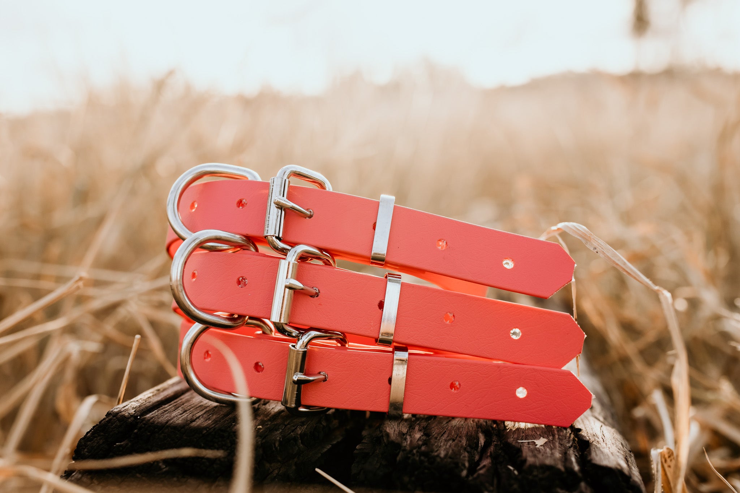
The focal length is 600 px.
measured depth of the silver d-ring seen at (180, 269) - 22.5 cm
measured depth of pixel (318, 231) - 24.7 cm
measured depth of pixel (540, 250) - 25.0 cm
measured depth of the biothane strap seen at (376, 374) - 24.2 cm
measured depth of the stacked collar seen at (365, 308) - 24.2 cm
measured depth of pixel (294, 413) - 23.8 cm
